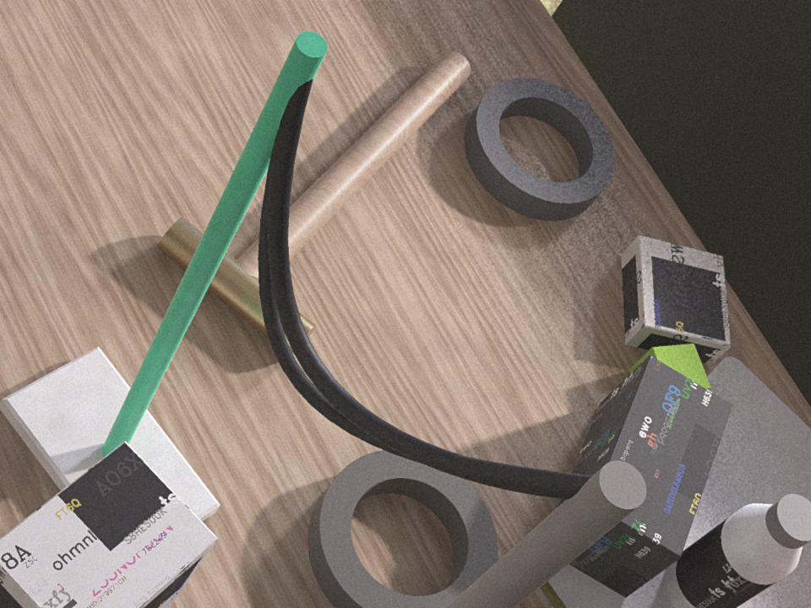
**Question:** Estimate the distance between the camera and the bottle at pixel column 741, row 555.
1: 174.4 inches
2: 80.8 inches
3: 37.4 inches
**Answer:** 3

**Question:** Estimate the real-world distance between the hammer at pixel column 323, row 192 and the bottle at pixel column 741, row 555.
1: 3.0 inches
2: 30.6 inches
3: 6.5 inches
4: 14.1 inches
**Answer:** 4

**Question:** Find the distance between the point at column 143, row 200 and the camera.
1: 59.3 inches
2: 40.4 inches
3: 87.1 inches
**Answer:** 2

